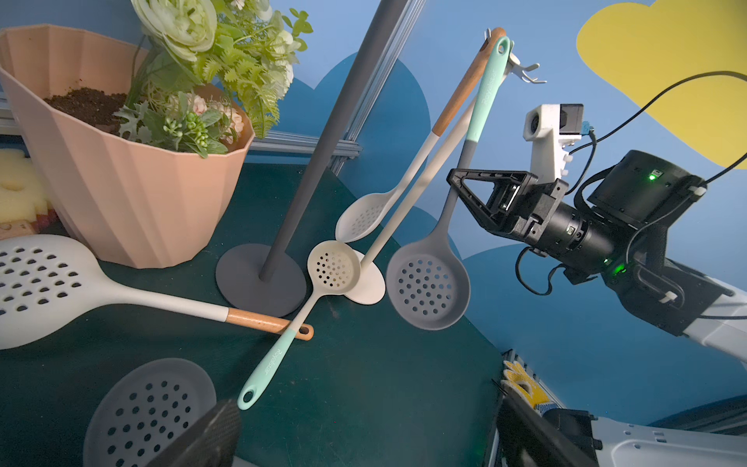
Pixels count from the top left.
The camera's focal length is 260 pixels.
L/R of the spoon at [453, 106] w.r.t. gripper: Right
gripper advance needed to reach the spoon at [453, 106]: 31.0 centimeters
